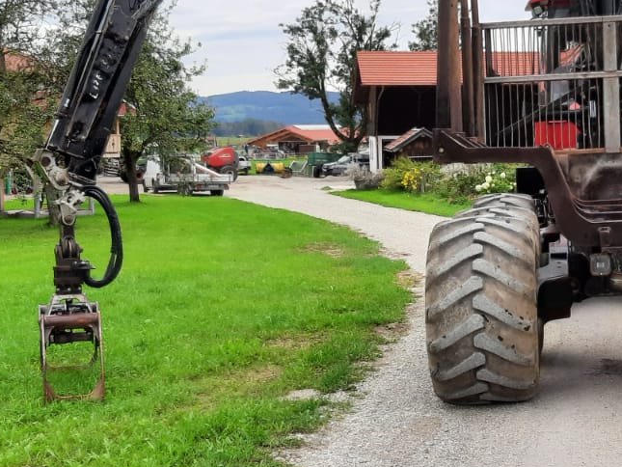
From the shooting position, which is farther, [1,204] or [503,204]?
[1,204]

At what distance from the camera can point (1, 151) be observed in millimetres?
27308

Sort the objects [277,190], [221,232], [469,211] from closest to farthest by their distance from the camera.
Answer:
[469,211]
[221,232]
[277,190]

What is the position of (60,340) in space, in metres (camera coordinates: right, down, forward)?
(-1.85, 0.80, 8.52)

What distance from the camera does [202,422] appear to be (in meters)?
7.32

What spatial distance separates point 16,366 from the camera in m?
9.76

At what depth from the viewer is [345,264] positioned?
1816 cm

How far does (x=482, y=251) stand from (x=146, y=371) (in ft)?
11.2

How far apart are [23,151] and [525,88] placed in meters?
20.0

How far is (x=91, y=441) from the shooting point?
702cm

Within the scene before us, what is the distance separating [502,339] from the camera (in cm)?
715

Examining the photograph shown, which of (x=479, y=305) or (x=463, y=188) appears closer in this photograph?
(x=479, y=305)

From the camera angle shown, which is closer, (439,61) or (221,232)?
(439,61)

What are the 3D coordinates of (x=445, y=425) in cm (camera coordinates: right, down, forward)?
(88, 125, 714)

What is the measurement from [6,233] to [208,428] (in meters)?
22.2

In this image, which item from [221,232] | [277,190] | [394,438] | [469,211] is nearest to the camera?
[394,438]

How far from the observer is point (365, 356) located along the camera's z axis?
9.88m

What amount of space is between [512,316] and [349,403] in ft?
5.00

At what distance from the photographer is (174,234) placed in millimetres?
26088

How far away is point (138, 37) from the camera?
950 cm

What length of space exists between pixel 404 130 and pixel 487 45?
154 feet

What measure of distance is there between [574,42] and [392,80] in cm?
4570

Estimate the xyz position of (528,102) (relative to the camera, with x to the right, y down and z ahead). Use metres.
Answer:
(1.86, -1.12, 9.25)
